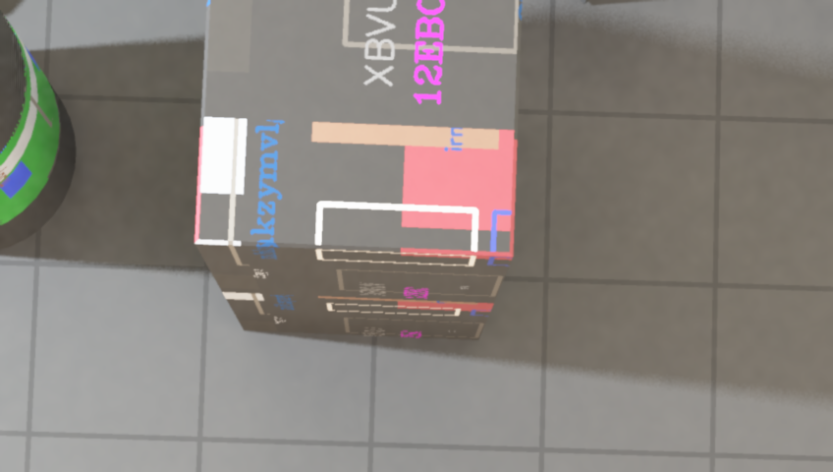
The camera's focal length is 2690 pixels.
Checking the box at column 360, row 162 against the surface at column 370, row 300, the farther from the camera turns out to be the surface at column 370, row 300.
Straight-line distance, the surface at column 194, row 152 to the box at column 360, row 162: 0.221 m.
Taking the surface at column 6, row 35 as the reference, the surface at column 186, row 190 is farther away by 0.137 m.
